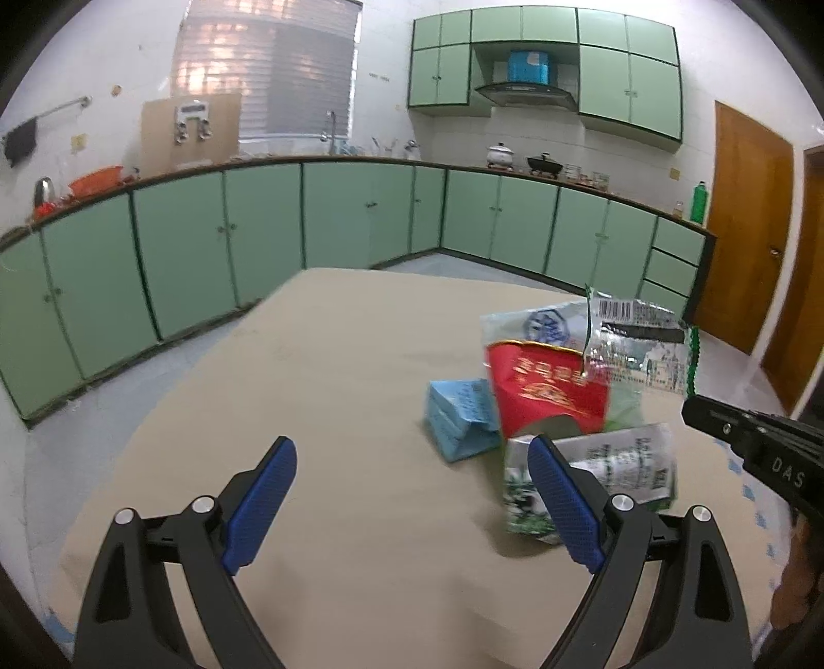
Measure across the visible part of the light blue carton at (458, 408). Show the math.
Real size ~ 5.9 cm
Edges: (453, 380), (469, 458)
Size in pixels = sqrt((469 - 453)**2 + (458 - 380)**2) = 80 px
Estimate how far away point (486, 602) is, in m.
0.122
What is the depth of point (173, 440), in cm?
19.1
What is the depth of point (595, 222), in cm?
173.7
